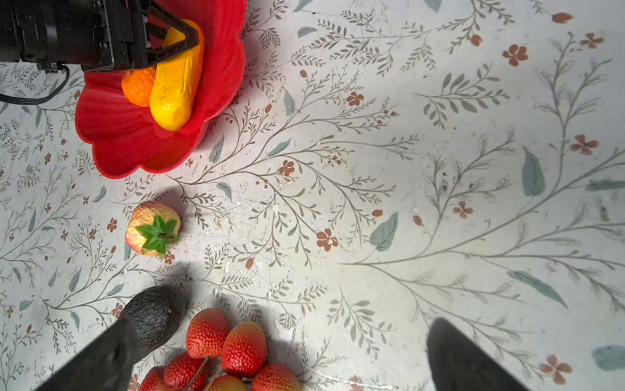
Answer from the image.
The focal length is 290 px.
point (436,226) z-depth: 24.5 centimetres.
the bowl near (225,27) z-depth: 32.6 centimetres.
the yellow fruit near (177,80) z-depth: 30.9 centimetres.
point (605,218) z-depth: 21.6 centimetres.
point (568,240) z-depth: 22.0 centimetres.
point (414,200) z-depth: 25.3 centimetres.
